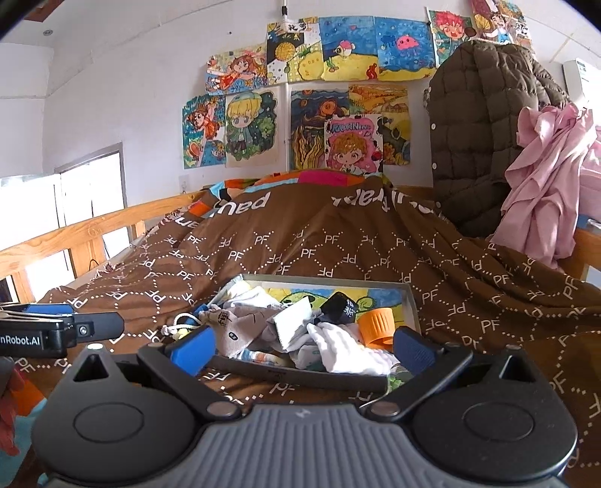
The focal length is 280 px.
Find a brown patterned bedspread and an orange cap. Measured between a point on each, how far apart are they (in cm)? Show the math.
Brown patterned bedspread: at (488, 300), depth ~ 37.2 cm
Orange cap: at (377, 325), depth ~ 32.8 cm
Difference across the image ~ 20.5 cm
Depth difference = 37.2 - 32.8 = 4.4 cm
Straight-line distance = sqrt(difference across the image**2 + depth difference**2) = sqrt(20.5**2 + 4.4**2) = 21.0 cm
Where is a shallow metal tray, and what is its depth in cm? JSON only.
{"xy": [301, 377], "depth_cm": 32.3}
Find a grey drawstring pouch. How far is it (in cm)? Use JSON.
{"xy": [240, 326], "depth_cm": 36.3}
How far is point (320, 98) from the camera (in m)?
1.062
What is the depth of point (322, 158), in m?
1.139
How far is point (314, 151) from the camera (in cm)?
114.0
